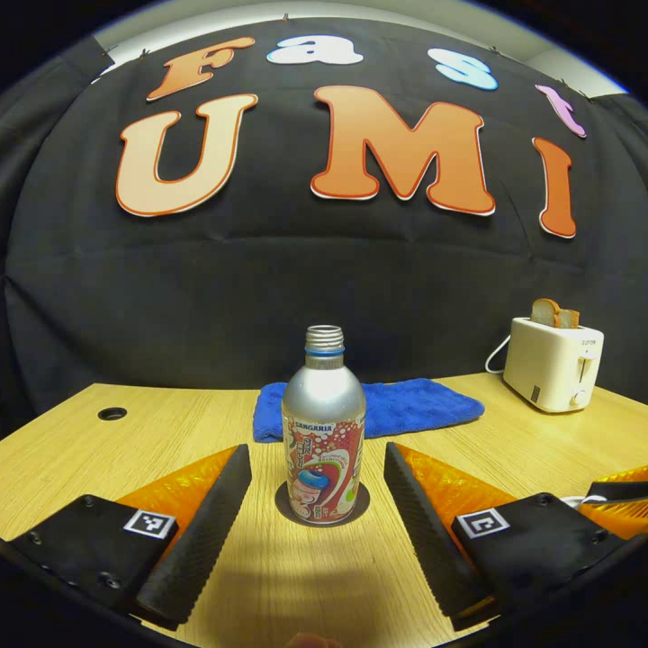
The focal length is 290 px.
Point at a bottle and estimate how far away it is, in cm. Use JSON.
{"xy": [325, 403], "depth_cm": 16.8}
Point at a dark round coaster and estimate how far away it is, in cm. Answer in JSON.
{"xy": [281, 493], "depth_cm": 24.0}
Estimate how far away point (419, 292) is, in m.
0.484
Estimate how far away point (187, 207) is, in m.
0.423
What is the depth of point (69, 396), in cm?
48.0
